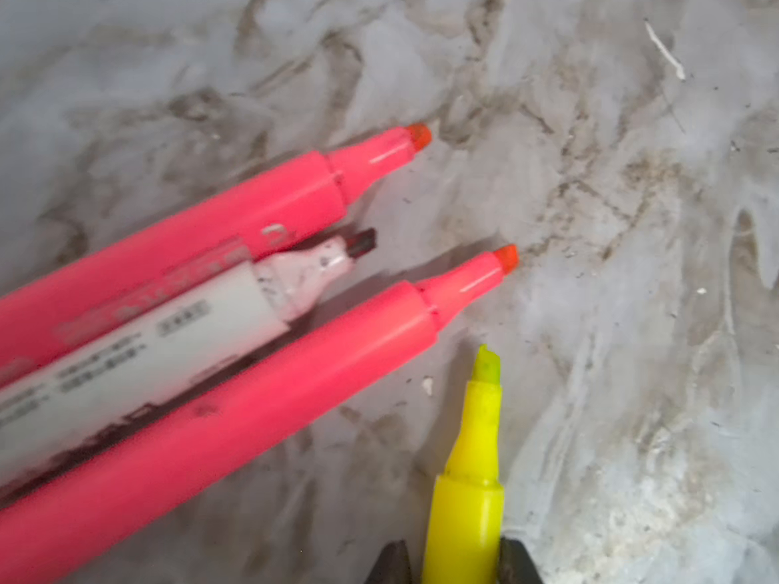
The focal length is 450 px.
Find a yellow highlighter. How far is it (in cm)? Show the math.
Position in the image: (460, 559)
Edges: (430, 517), (501, 527)
Span in the image = √((501 − 430)² + (527 − 517)²) = 72 px
True span ≈ 1.5 cm
Depth = focal length × true span / span in the image = 450 × 1.5 / 72 = 9.4 cm
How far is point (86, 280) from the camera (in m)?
0.08
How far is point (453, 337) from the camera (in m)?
0.11
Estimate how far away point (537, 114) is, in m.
0.12
